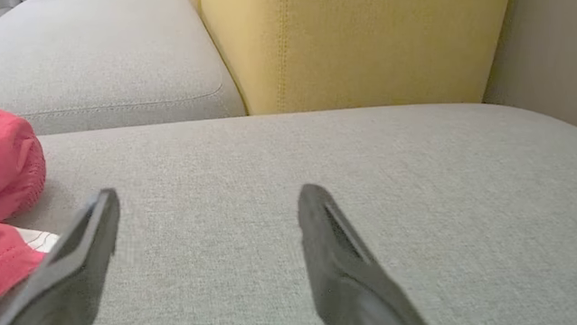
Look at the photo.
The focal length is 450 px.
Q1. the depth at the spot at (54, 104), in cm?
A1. 56.3

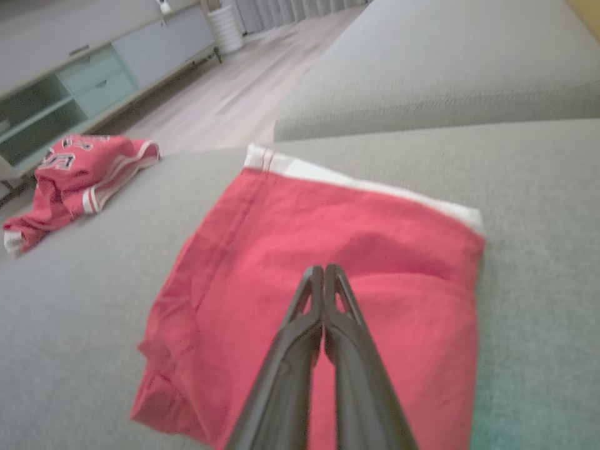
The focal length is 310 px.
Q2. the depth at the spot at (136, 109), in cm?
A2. 267.9

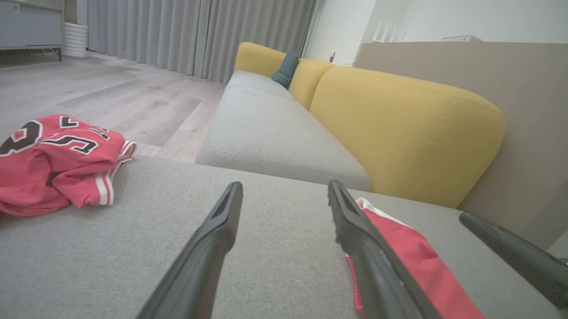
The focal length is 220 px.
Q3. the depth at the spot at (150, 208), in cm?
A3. 28.3

